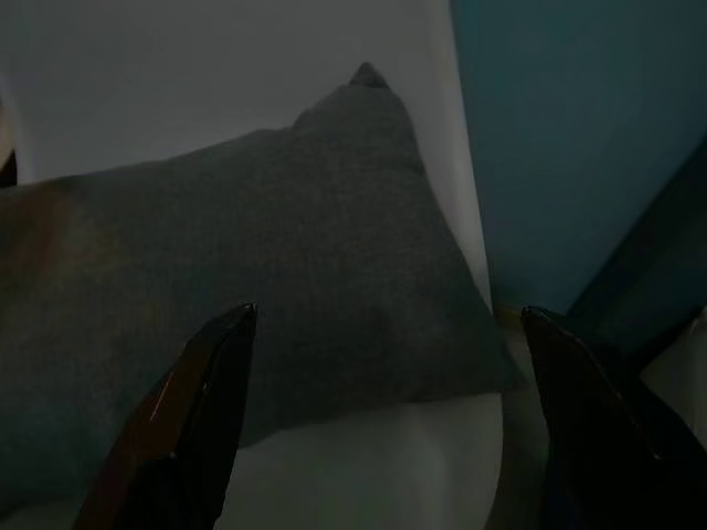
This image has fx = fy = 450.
depth reading for the pillow at (255, 277) - 27.1 centimetres.
camera depth of the point at (380, 400) - 27.6 centimetres.
the point at (187, 170) distance from lens - 33.4 centimetres.
